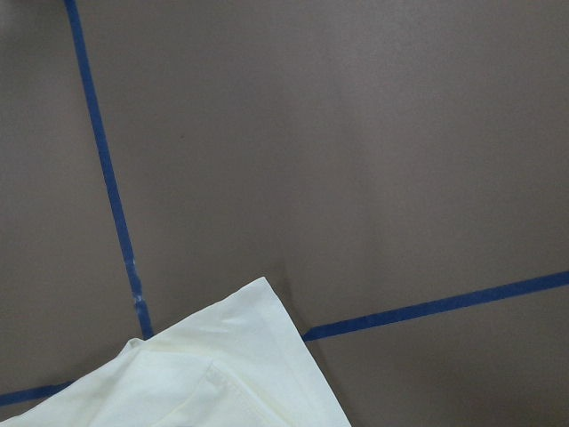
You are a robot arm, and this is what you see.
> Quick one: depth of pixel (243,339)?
0.335 m.
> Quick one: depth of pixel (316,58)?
0.337 m.
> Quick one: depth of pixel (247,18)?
0.348 m.
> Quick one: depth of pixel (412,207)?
0.322 m.
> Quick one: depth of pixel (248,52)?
0.347 m.
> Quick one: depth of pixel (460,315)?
0.314 m.
